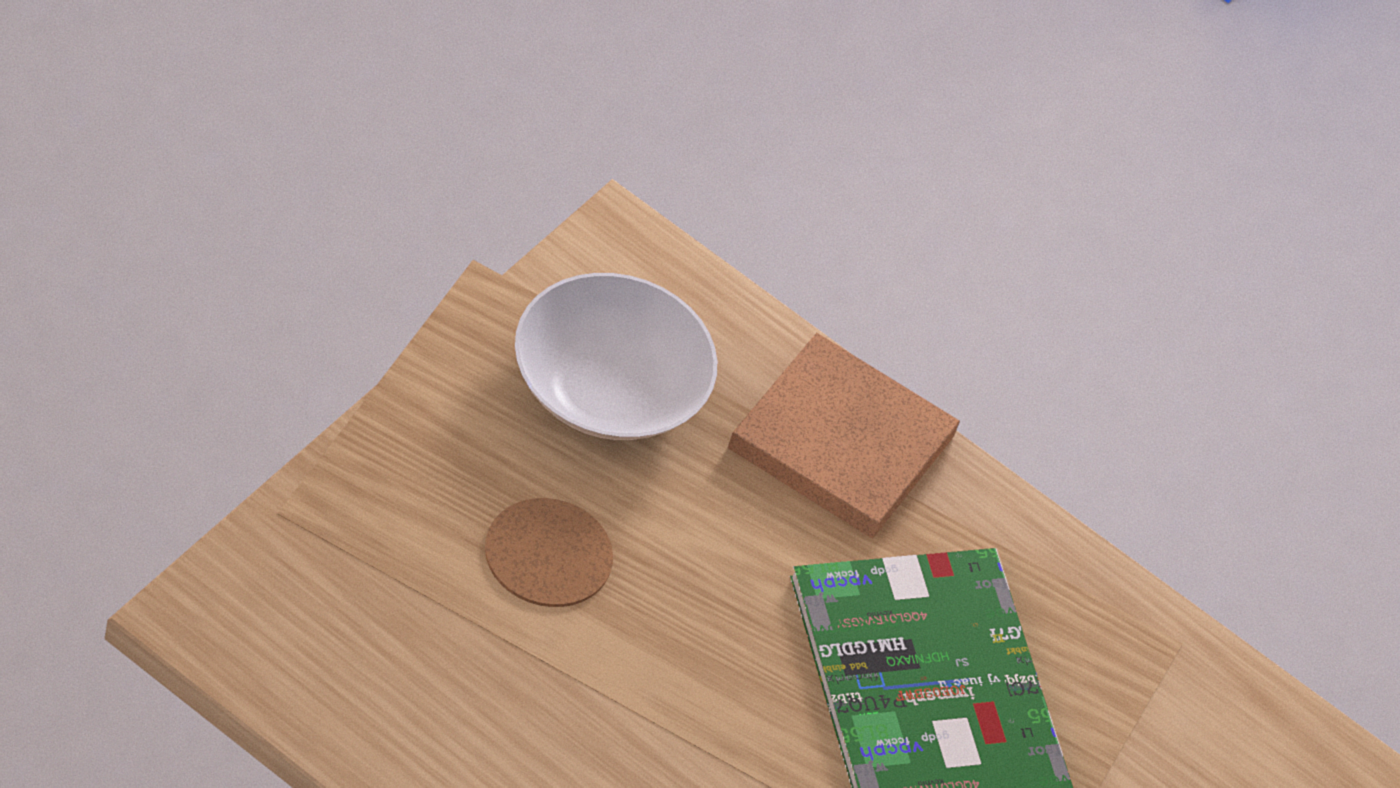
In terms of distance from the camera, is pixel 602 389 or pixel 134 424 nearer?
pixel 602 389

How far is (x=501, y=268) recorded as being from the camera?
4.820m

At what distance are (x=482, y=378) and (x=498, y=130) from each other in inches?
53.52

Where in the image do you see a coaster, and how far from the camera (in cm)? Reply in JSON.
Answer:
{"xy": [549, 552], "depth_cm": 350.6}

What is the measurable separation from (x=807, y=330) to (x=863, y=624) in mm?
284

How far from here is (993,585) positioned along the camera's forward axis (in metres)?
3.552

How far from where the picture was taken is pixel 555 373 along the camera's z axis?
11.830 ft

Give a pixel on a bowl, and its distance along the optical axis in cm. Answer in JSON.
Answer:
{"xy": [615, 356], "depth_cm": 362.7}

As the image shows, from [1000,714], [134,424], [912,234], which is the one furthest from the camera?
[912,234]

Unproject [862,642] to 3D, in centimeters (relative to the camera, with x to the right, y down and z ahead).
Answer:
(11.9, 18.3, 349.8)

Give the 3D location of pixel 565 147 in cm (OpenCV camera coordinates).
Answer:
(-13.9, -25.6, 493.2)

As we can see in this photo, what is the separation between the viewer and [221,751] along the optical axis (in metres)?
4.412

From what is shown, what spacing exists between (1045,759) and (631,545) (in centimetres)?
34.5

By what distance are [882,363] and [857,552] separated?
1285 mm

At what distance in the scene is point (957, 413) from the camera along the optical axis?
4.818 meters

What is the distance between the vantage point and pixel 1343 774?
352.6 cm

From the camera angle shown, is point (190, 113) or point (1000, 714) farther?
point (190, 113)

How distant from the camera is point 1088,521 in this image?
4.766 meters

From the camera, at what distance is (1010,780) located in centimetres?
344.9
